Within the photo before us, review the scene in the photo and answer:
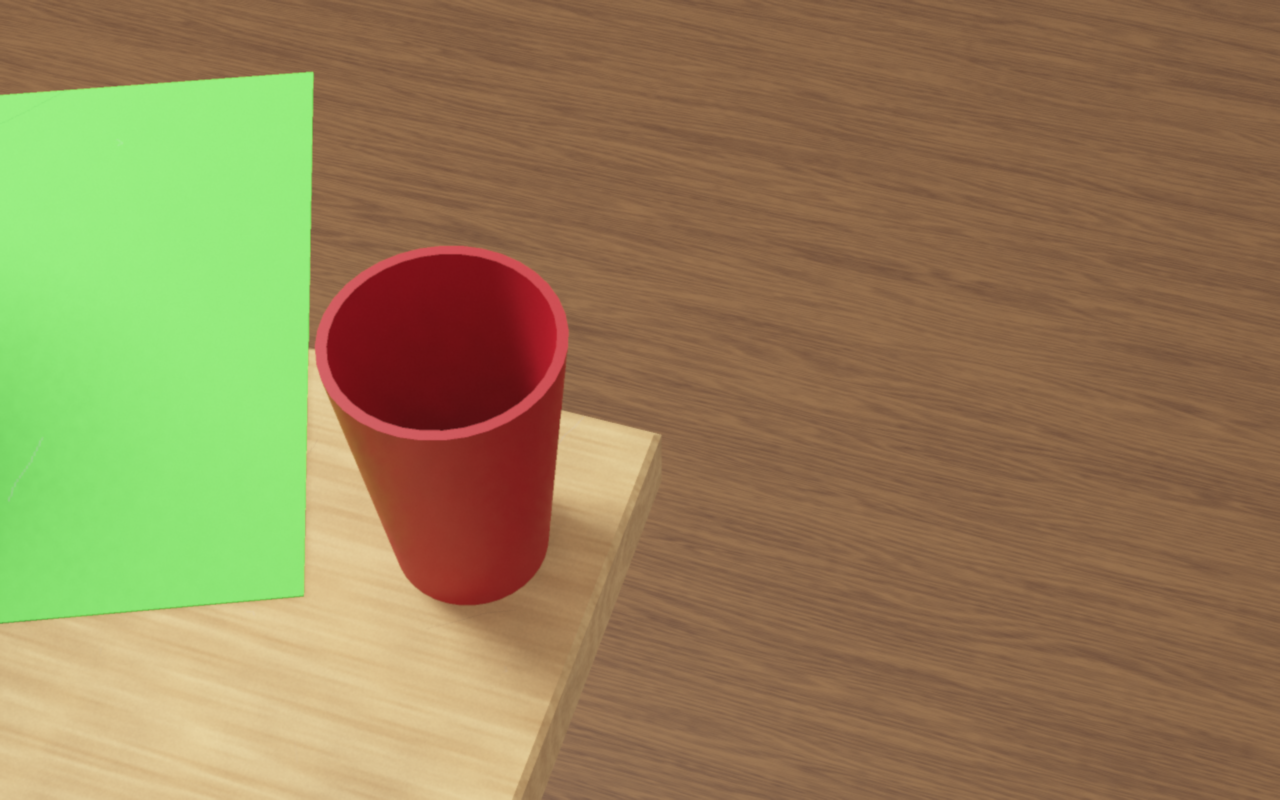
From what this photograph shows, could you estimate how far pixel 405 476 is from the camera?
1.568 feet

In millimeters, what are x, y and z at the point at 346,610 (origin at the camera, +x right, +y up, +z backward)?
(-87, -63, -540)

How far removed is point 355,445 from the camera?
18.96 inches

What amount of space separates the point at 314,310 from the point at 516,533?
973 mm

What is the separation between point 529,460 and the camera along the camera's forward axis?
19.18 inches

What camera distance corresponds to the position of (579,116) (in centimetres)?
158.9

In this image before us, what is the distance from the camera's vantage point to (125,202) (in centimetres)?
64.4

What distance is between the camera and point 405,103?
1601mm

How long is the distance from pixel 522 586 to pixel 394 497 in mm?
67

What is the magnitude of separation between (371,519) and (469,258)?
10.4 cm

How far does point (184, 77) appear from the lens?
63.99 inches

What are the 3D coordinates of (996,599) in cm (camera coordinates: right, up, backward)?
(25.1, -14.1, -128.2)

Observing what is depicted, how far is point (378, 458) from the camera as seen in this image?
0.476 m

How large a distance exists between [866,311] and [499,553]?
962 millimetres

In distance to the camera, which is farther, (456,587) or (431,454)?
(456,587)

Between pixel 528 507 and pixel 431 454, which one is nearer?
pixel 431 454

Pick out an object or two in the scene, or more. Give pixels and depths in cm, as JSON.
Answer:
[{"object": "cup", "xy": [443, 374], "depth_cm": 53.1}]

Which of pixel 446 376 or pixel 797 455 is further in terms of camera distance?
pixel 797 455
